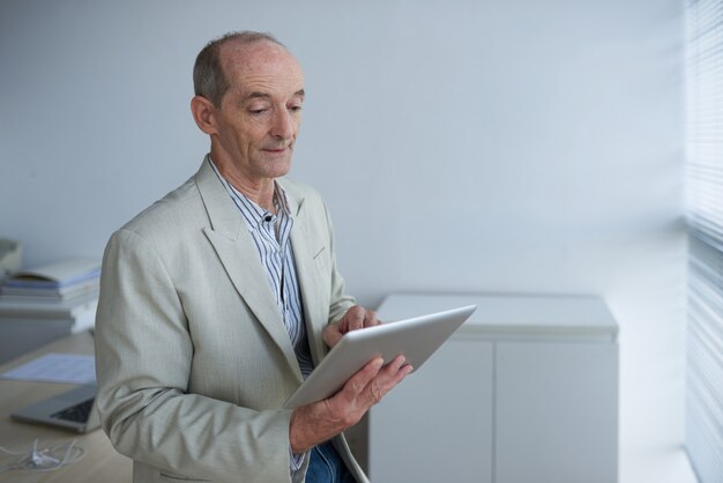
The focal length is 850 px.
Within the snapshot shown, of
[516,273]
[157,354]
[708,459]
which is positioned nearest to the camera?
[157,354]

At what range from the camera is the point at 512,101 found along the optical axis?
332 centimetres

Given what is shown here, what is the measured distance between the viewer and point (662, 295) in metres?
3.28

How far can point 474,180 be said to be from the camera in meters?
3.38

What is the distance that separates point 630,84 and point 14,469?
8.12 ft

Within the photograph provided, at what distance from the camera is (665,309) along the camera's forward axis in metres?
3.28

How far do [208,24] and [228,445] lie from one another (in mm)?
2456

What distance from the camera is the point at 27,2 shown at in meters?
3.68

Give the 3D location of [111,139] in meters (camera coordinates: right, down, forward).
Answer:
(-1.08, -0.44, 3.68)

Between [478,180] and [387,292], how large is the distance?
23.2 inches

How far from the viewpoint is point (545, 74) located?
3285 mm

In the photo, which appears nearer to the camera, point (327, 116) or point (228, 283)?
point (228, 283)

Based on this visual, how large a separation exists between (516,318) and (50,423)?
1.57 meters

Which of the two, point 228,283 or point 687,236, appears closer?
point 228,283

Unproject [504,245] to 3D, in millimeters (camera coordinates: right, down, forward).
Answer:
(568, 16, 3379)

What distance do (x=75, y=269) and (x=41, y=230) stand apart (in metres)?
0.41

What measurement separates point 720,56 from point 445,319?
1.74 m

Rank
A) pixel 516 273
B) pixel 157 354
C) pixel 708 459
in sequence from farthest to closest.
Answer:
pixel 516 273 → pixel 708 459 → pixel 157 354

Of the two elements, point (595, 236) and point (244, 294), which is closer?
point (244, 294)

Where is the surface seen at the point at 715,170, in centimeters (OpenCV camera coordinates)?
(117, -23, 280)

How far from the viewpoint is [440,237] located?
135 inches

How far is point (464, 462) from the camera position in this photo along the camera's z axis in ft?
9.83

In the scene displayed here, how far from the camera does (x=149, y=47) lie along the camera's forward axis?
359 centimetres
